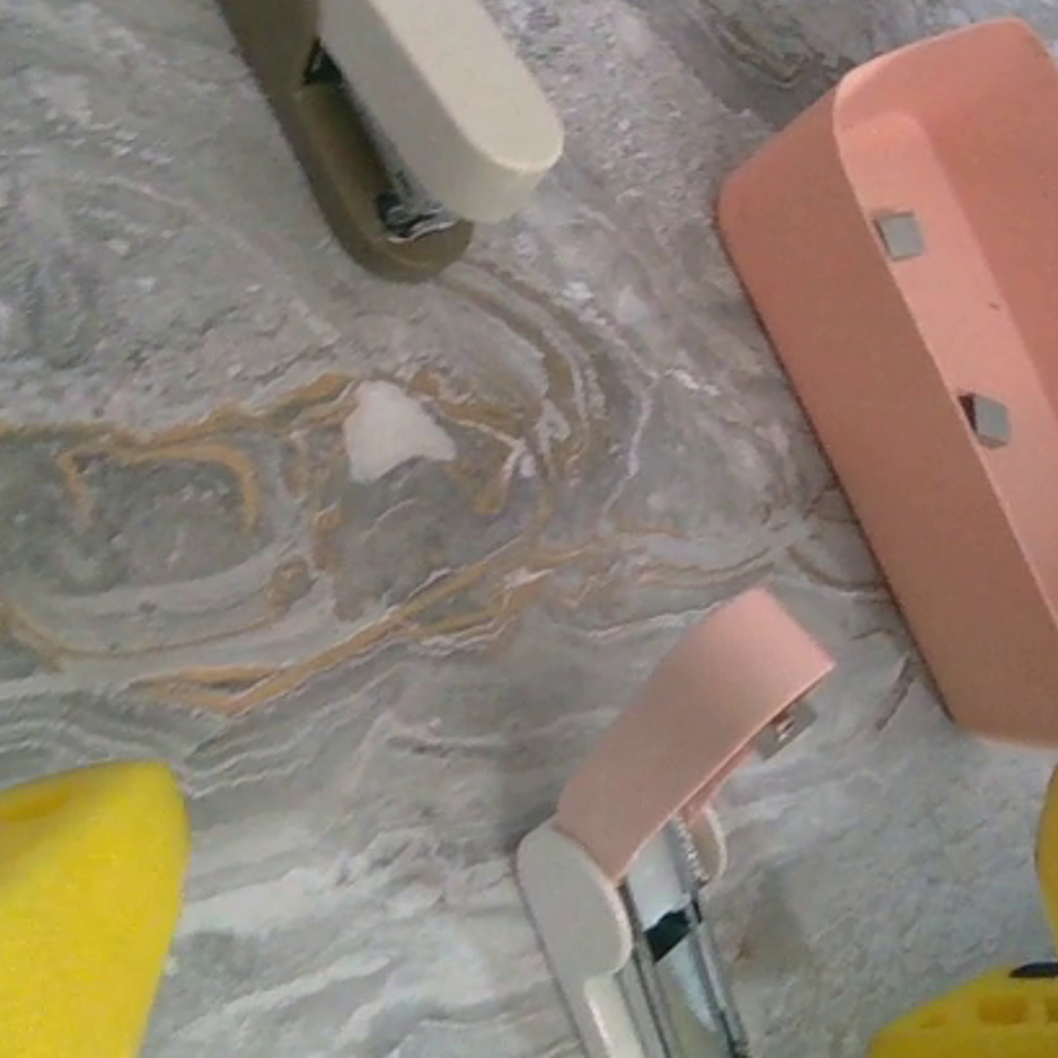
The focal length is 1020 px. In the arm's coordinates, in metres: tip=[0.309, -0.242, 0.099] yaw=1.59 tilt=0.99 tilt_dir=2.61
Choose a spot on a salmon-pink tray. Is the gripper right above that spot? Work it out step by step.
Salmon-pink tray: at (1054, 283)
Going straight down, the gripper lands at: (273, 812)
Error right in the image ~ 0.226 m
Error up in the image ~ 0.158 m
Image right, in the arm's axes = (cos(yaw), sin(yaw)) = (cos(1.59), sin(1.59)) = (-0.019, 1.000)
Image up, in the arm's axes = (-sin(yaw), cos(yaw)) = (-1.000, -0.019)
Move = error right * image right + error up * image up = 0.226 * (-0.019, 1.000) + 0.158 * (-1.000, -0.019) = (-0.162, 0.223) m
Goal = tip + move = (0.309, -0.242) + (-0.162, 0.223) = (0.147, -0.019) m
Length of the move = sqrt((-0.162)**2 + 0.223**2) = 0.276 m
Lined up (within 0.02 m)? 0.276 >= 0.02, so no
